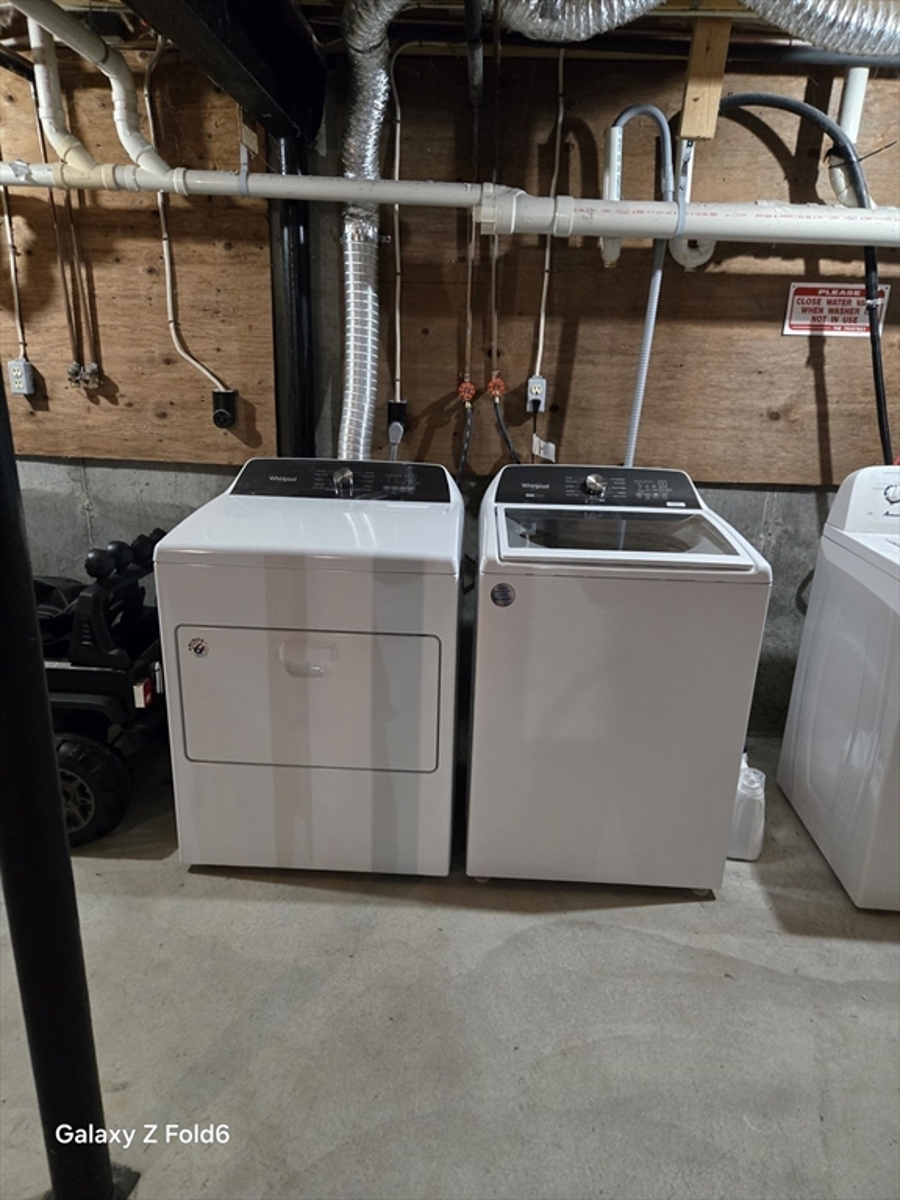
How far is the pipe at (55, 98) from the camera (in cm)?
214.6
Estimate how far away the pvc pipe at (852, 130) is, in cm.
213.5
